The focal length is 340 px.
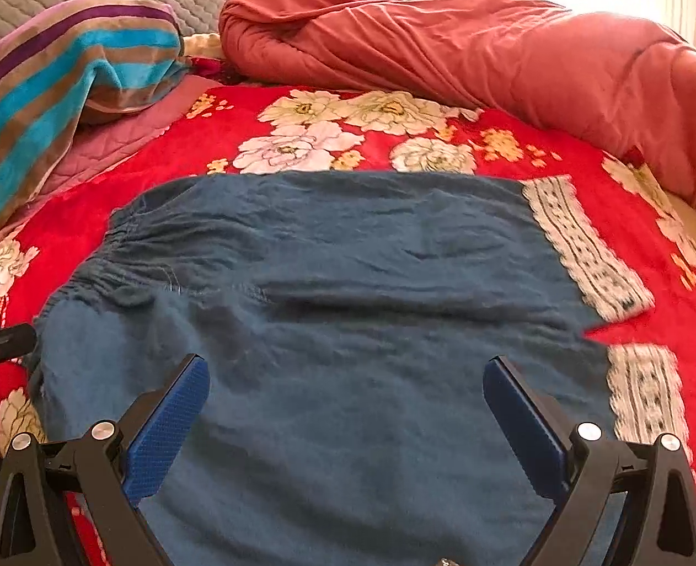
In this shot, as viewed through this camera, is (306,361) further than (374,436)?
Yes

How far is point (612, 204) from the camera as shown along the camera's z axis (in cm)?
31.3

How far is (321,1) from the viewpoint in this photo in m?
0.59

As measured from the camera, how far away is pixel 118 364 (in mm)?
183

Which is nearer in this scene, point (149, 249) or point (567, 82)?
point (149, 249)

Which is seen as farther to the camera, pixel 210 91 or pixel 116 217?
pixel 210 91

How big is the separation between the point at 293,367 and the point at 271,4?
2.623ft

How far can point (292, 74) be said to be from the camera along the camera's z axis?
61.0 centimetres

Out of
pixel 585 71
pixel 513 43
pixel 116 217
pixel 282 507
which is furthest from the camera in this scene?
pixel 513 43

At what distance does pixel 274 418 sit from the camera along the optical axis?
16.7 centimetres

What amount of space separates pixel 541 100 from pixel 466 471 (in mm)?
532

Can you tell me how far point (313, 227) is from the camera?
0.29m

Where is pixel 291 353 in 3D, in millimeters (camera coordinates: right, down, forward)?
(-33, 42, 197)

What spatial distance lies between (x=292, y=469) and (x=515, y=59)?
59.9 centimetres

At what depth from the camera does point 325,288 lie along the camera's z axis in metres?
0.22

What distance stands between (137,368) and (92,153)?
528 millimetres

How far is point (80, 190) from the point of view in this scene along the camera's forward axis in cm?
36.4

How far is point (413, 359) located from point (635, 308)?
20.1 centimetres

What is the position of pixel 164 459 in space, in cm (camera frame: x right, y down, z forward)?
(-5.0, 4.9, 7.4)

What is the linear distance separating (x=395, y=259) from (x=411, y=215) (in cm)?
7.4

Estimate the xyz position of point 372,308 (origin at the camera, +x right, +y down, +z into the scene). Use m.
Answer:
(0.016, 0.017, 0.220)

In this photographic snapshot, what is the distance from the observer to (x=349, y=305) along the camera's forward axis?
8.66 inches

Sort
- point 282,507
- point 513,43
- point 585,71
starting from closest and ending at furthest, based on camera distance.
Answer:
point 282,507 < point 585,71 < point 513,43
